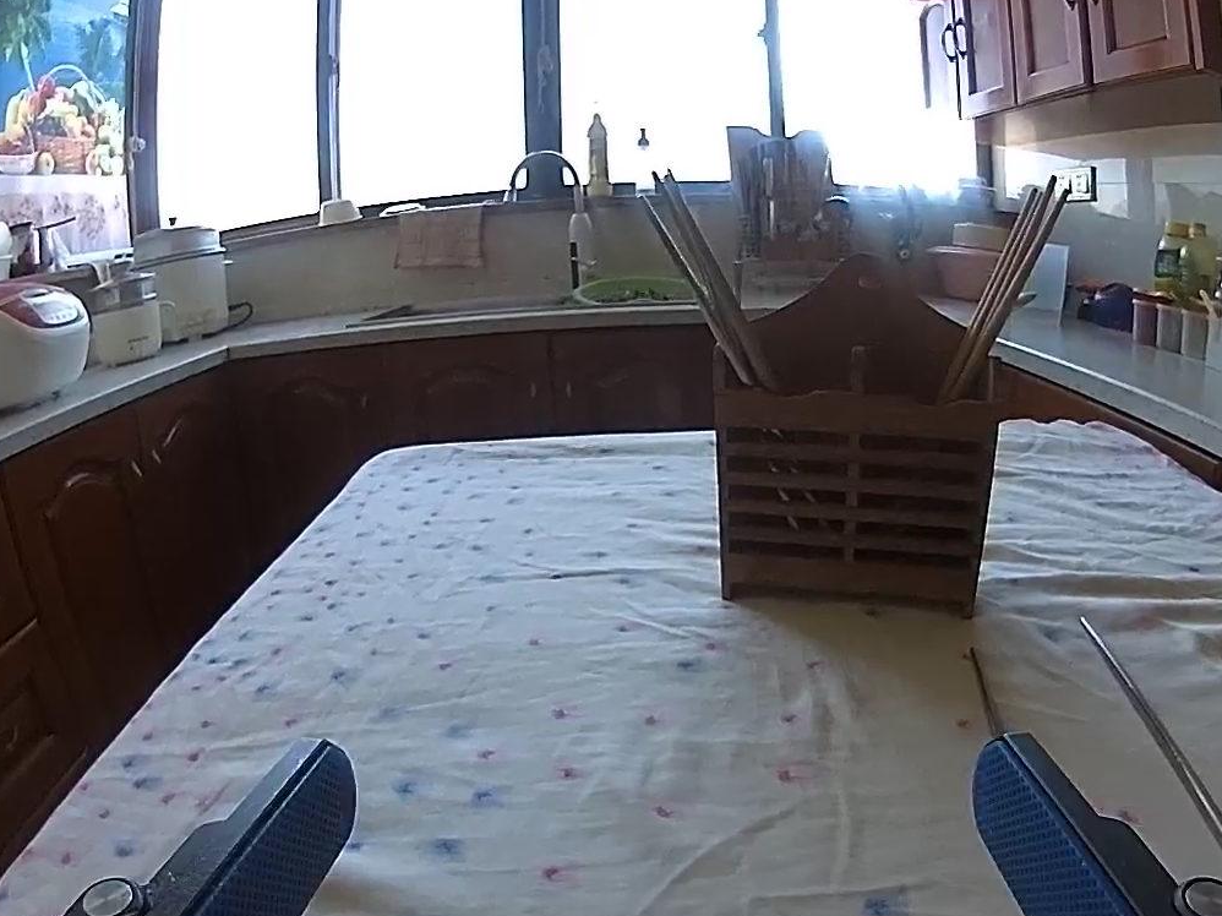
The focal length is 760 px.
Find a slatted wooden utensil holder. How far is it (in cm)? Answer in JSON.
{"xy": [852, 485], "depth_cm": 37.4}
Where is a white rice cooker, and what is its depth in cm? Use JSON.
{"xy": [186, 259], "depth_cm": 154.2}
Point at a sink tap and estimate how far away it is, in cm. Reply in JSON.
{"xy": [581, 213], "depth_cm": 172.5}
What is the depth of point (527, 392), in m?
1.458
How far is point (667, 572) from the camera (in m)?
0.447
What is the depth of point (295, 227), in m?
1.918
